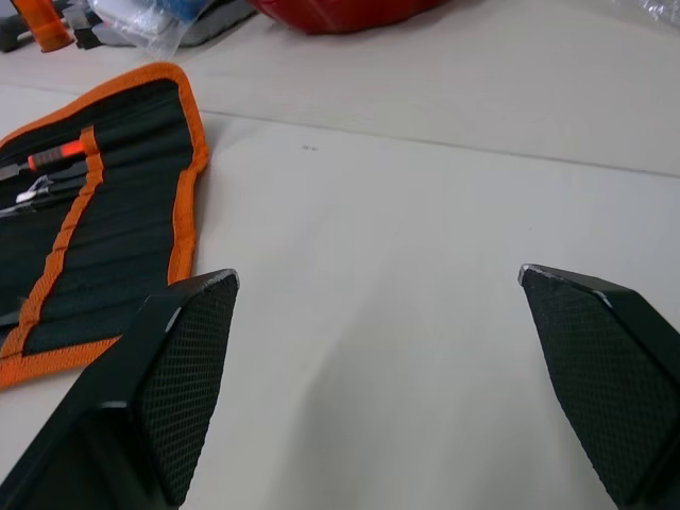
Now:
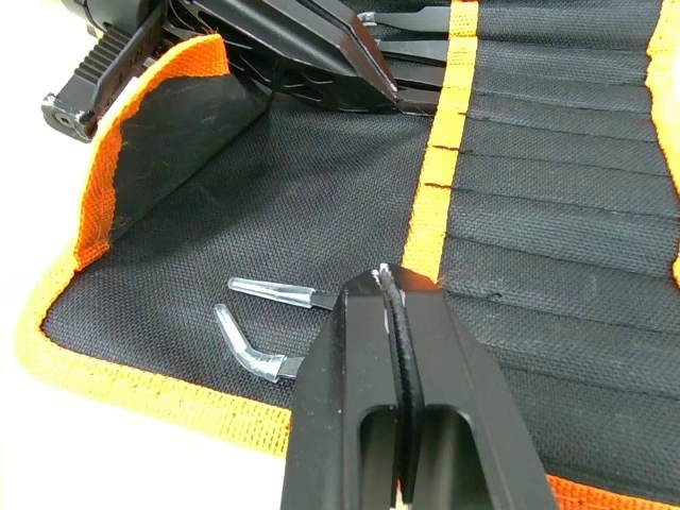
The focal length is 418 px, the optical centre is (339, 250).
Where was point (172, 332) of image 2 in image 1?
out of view
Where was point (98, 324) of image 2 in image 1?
out of view
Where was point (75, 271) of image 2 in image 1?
out of view
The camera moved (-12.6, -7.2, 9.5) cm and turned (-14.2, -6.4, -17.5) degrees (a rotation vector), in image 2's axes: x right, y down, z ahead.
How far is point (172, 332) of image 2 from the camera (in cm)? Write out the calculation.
In image 1: out of view, so can't triangulate
Depth by eye: about 10.3 cm
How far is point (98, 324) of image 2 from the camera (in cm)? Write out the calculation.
In image 1: out of view, so can't triangulate
Depth by eye: about 10.3 cm
